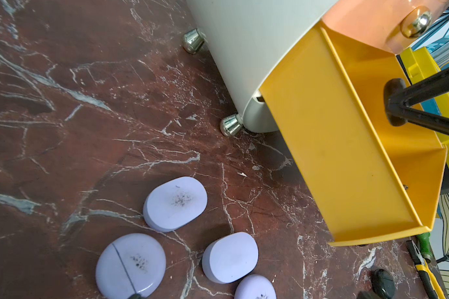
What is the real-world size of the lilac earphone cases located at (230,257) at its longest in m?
0.06 m
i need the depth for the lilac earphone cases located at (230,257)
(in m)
0.22 m
